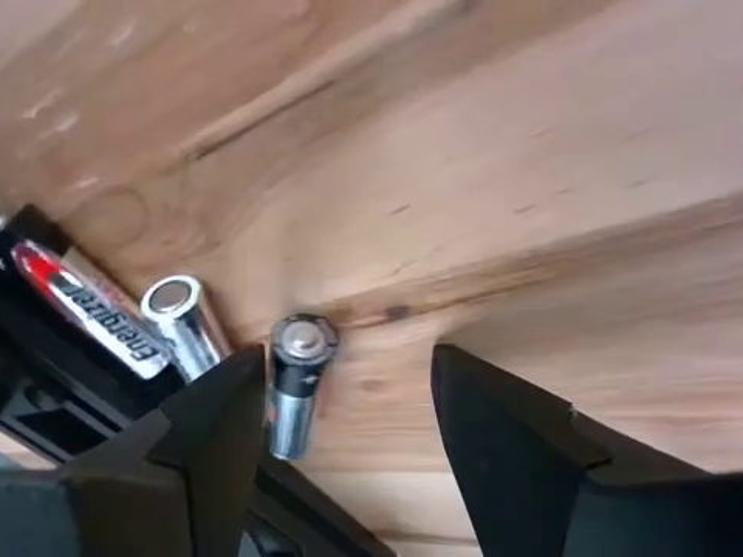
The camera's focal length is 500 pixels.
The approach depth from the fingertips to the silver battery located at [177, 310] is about 0.8 centimeters.
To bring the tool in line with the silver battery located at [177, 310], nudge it left.
